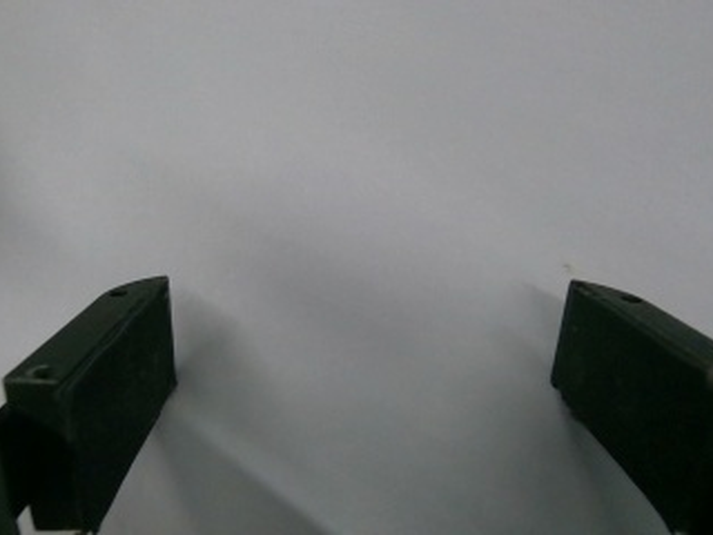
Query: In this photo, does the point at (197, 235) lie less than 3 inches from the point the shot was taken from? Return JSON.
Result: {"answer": false}
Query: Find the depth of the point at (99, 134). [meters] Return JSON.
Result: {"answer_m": 0.128}
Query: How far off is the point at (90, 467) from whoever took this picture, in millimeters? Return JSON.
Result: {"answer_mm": 58}
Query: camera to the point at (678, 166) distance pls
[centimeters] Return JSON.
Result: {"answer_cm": 13.4}
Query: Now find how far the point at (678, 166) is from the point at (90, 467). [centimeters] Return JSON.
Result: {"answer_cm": 15.0}
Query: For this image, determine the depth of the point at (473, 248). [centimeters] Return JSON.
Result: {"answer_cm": 11.7}
